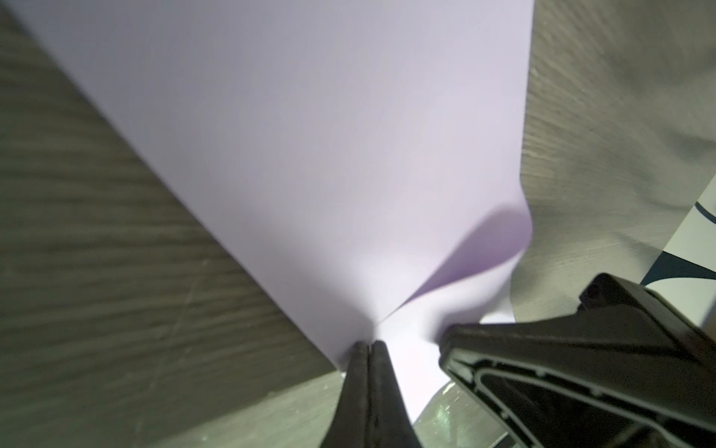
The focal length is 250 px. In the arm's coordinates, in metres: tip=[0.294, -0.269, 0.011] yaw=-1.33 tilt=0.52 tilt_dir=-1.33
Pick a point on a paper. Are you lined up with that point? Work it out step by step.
Paper: at (386, 156)
Spot straight below the gripper: (360, 352)
Offset right in the image ≈ 0.007 m
Offset up in the image ≈ 0.071 m
Image right, in the arm's axes = (cos(yaw), sin(yaw)) = (cos(-1.33), sin(-1.33)) = (0.238, -0.971)
Image up, in the arm's axes = (-sin(yaw), cos(yaw)) = (0.971, 0.238)
Move = offset right × image right + offset up × image up = 0.007 × (0.238, -0.971) + 0.071 × (0.971, 0.238) = (0.071, 0.010) m
Goal = tip + move = (0.294, -0.269) + (0.071, 0.010) = (0.365, -0.259) m
Length of the move = √(0.071² + 0.010²) = 0.072 m
Lined up (within 0.02 m)? 0.072 ≥ 0.02, so no
